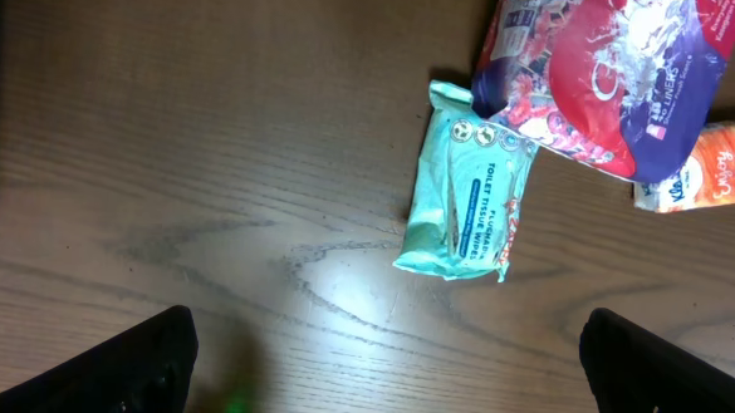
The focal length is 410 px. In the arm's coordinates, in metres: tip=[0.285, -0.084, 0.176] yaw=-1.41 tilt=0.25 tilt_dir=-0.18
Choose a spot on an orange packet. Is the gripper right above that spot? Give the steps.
Orange packet: at (716, 180)
Going straight down, the gripper lands at: (362, 176)
Error right in the image ~ 0.227 m
Error up in the image ~ 0.004 m
Image right, in the arm's axes = (cos(yaw), sin(yaw)) = (cos(-1.41), sin(-1.41)) = (0.160, -0.987)
Image up, in the arm's axes = (-sin(yaw), cos(yaw)) = (0.987, 0.160)
Move = error right * image right + error up * image up = 0.227 * (0.160, -0.987) + 0.004 * (0.987, 0.160) = (0.040, -0.223) m
Target = tip + move = (0.285, -0.084) + (0.040, -0.223) = (0.325, -0.307) m
Length of the move = sqrt(0.040**2 + (-0.223)**2) = 0.227 m
Lined up (within 0.02 m)? 0.227 >= 0.02, so no
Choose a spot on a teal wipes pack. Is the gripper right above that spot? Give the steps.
Teal wipes pack: at (476, 157)
Going straight down, the gripper lands at: (362, 176)
Error right in the image ~ 0.068 m
Error up in the image ~ 0.018 m
Image right, in the arm's axes = (cos(yaw), sin(yaw)) = (cos(-1.41), sin(-1.41)) = (0.160, -0.987)
Image up, in the arm's axes = (-sin(yaw), cos(yaw)) = (0.987, 0.160)
Move = error right * image right + error up * image up = 0.068 * (0.160, -0.987) + 0.018 * (0.987, 0.160) = (0.029, -0.064) m
Target = tip + move = (0.285, -0.084) + (0.029, -0.064) = (0.314, -0.148) m
Length of the move = sqrt(0.029**2 + (-0.064)**2) = 0.070 m
Lined up (within 0.02 m)? 0.070 >= 0.02, so no
